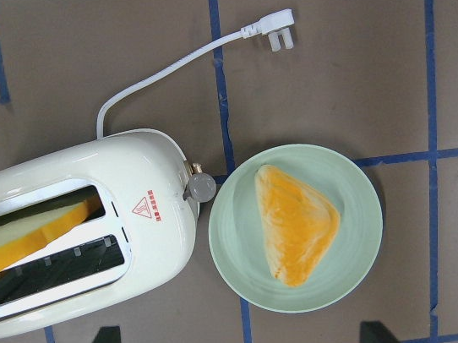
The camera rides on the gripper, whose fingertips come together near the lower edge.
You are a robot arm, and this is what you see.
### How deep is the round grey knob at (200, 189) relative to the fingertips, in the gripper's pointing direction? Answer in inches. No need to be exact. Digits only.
6

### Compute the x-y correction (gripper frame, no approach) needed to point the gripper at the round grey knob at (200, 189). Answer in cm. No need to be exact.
2 to the left, 4 up

